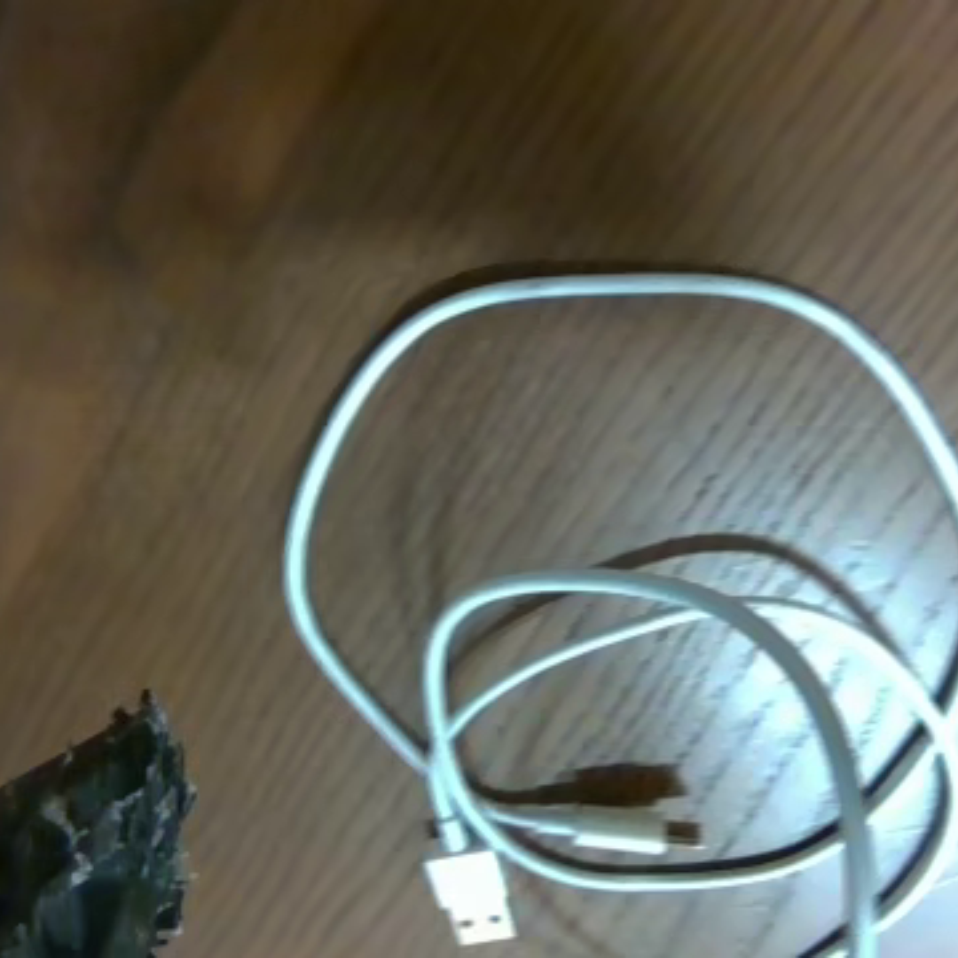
remaining stroke from the gripper tips to the small white plug at (467, 879) (meters): 0.05
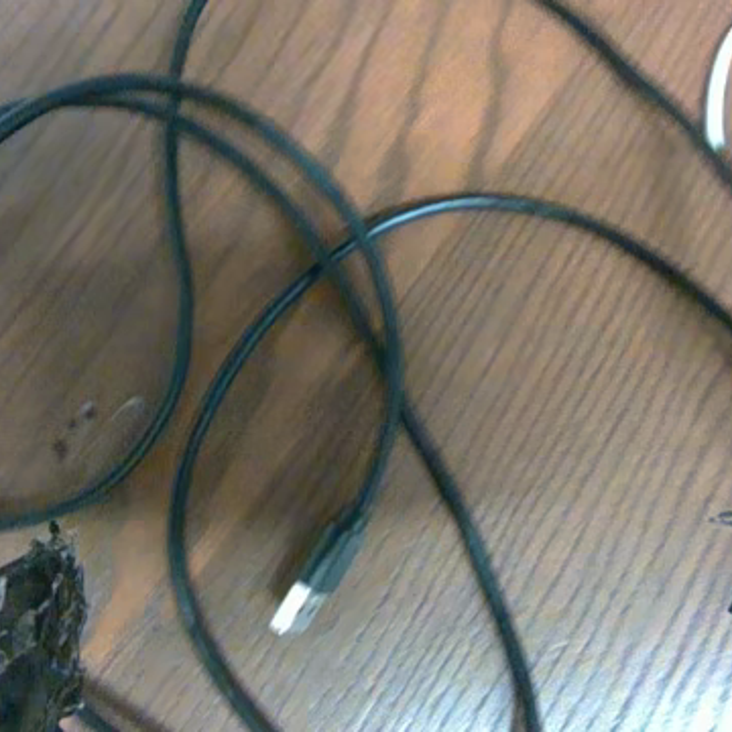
remaining stroke from the gripper tips to the plug at (330, 560) (meters): 0.06
